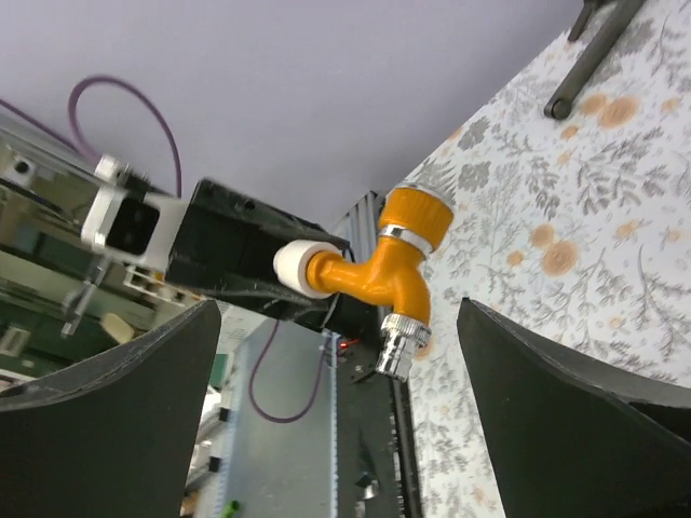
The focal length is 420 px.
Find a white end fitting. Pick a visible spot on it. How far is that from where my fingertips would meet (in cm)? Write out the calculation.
Where the fingertips would meet: at (337, 310), depth: about 14.9 cm
White end fitting: at (292, 259), depth: about 27.7 cm
Ahead = object depth - fingertip depth = 27.7 - 14.9 = 12.8 cm
Right of the fingertips: about -3.2 cm
Down from the fingertips: about -1.8 cm
Distance = sqrt(ahead^2 + right^2 + down^2) = sqrt(12.8^2 + (-3.2)^2 + (-1.8)^2) = 13.3 cm
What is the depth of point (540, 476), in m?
0.091
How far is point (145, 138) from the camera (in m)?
0.784
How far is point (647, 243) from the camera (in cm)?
37.8
